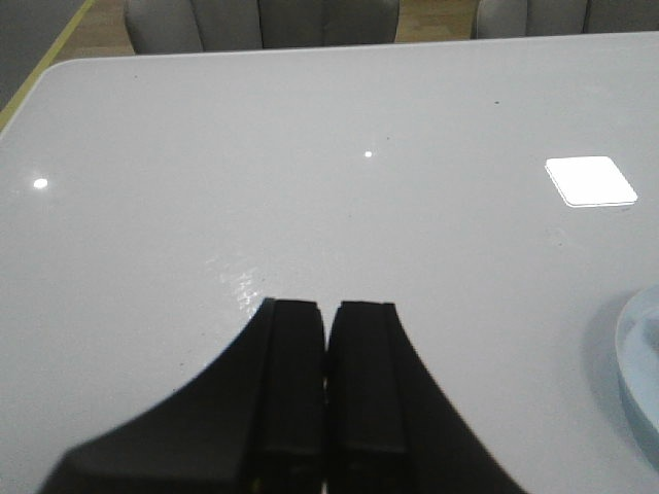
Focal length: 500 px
What's the distance from my viewpoint to point [422, 410] (inches)?
~3.2 inches

In terms of depth, which comes first from the camera: point [224, 184] or point [518, 473]?
Point [518, 473]

Estimate the camera's range to point [565, 96]. (in inches)
~26.3 inches

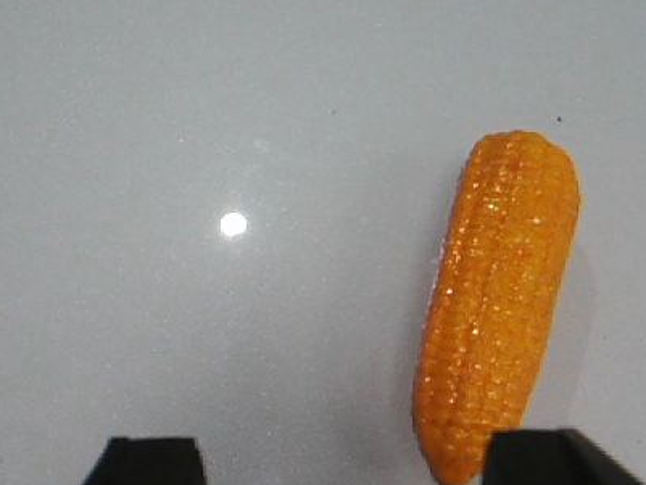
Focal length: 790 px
What's the distance from my viewpoint to point [150, 232] (inches)?
~13.2 inches

In terms of depth, which comes first from the camera: point [347, 132] or point [427, 400]?
Point [427, 400]

Estimate the camera's range to point [625, 219]. (in inches)
~12.7 inches

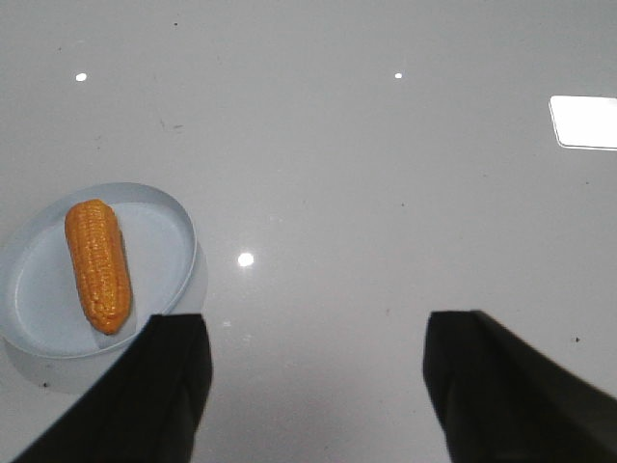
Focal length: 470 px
What's the distance from my viewpoint to point [255, 221] (inches)?
~18.5 inches

In terms of depth, which comes first from the camera: point [201, 305] or point [576, 84]?
Point [201, 305]

Estimate the camera's range to point [370, 167]. (in inches)
~19.8 inches

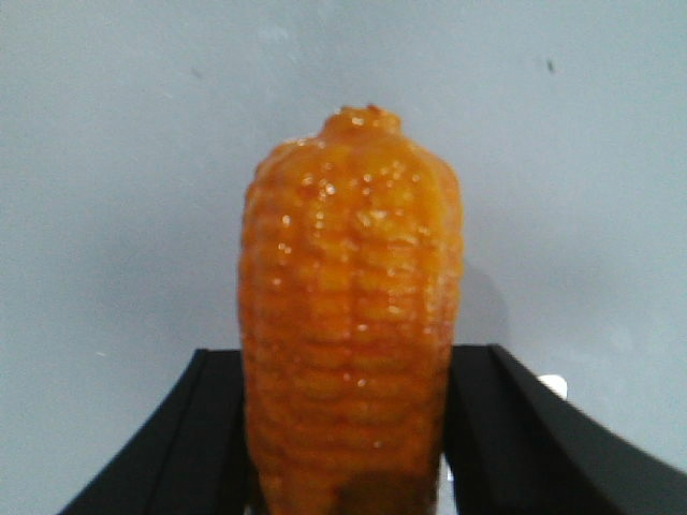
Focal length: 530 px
What's the distance from my viewpoint to point [419, 42] (inches)?
~5.7 inches

In terms of depth, which comes first from the camera: point [365, 401] or point [555, 309]?
Point [365, 401]

Estimate the camera's range to point [605, 168]. (in inches)
~5.6 inches

